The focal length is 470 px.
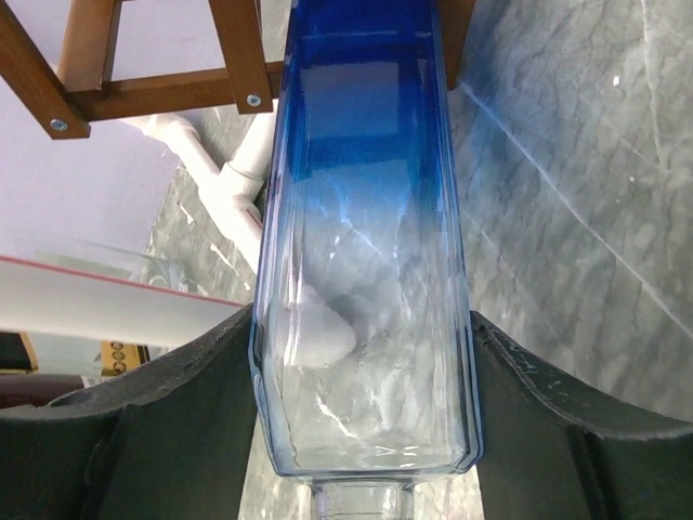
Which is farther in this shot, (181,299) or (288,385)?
(181,299)

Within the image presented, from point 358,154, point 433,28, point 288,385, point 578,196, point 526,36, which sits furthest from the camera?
point 526,36

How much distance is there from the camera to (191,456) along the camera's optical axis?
0.089m

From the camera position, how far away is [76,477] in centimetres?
5.9

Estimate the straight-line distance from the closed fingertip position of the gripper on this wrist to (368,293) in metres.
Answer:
0.021

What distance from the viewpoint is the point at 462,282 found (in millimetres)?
130

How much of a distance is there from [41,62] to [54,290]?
5.14 inches

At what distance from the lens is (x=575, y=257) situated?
0.193 metres

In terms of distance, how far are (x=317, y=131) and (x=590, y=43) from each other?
5.77 inches

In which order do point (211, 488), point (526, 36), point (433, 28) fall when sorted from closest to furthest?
point (211, 488)
point (433, 28)
point (526, 36)

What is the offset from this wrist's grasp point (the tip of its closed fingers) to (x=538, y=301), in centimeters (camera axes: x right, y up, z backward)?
(7.8, 0.0, -5.1)

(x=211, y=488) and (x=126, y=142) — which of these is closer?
(x=211, y=488)

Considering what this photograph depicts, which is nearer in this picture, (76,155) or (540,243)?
(540,243)

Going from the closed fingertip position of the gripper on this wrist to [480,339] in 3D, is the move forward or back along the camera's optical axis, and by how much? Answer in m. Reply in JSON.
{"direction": "back", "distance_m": 0.030}

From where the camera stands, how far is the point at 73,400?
0.079 meters

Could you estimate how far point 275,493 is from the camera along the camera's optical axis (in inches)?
11.96

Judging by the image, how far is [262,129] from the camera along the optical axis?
1.244ft

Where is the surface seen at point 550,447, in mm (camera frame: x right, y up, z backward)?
(31, -29, -68)

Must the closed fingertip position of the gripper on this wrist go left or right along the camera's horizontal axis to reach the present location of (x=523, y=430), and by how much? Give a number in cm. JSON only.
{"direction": "right", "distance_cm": 2.5}

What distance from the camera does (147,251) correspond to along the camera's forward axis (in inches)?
22.70

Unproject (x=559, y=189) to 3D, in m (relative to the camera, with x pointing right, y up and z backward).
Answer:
(0.097, 0.032, -0.206)

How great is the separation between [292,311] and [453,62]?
0.187m

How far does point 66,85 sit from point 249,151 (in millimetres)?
147

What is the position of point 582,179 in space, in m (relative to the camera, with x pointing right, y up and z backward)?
(0.104, 0.036, -0.198)

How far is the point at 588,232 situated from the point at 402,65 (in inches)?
4.10

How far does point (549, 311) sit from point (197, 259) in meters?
0.359

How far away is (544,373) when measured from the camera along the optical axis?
0.089 metres
